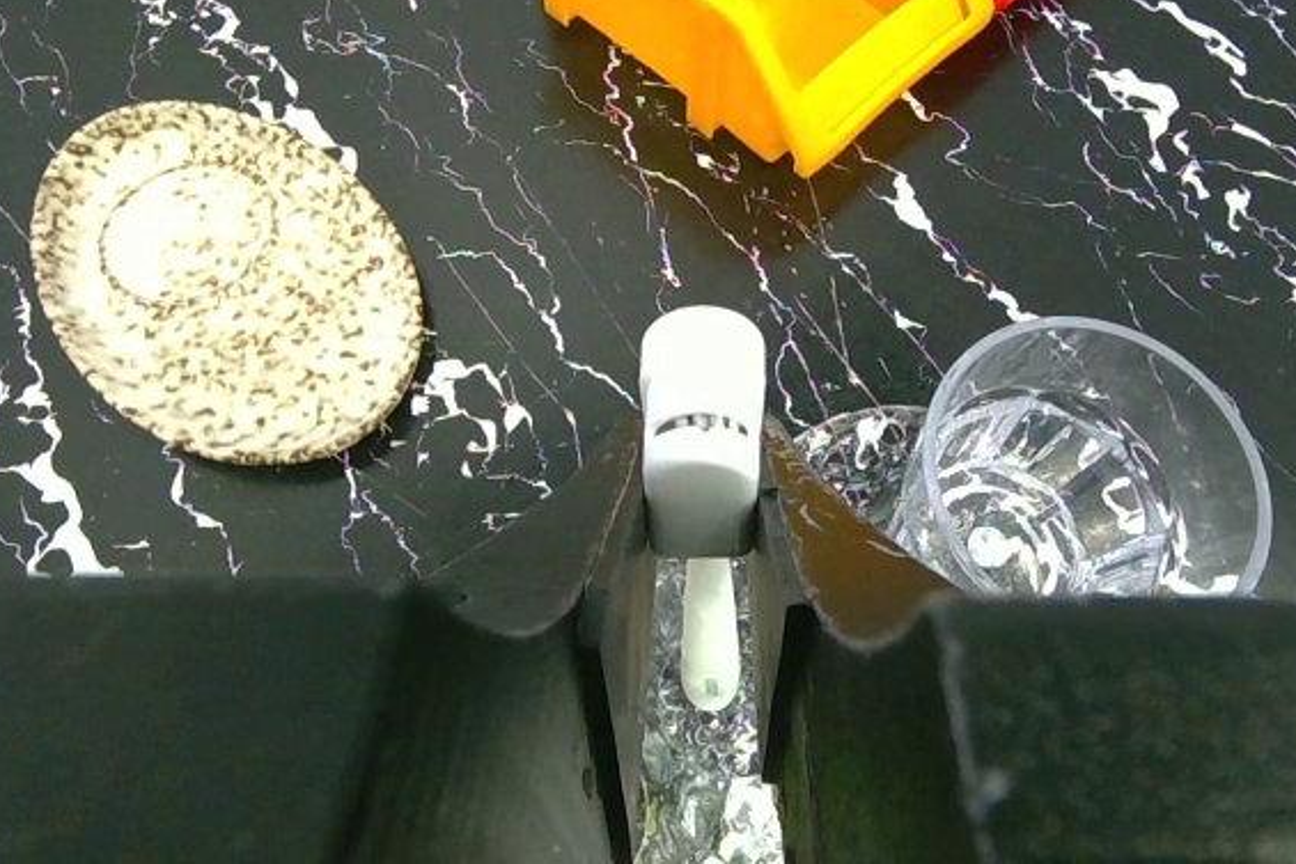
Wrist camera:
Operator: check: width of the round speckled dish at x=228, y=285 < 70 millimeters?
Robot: Nope.
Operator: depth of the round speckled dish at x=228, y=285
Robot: 33.1 centimeters.
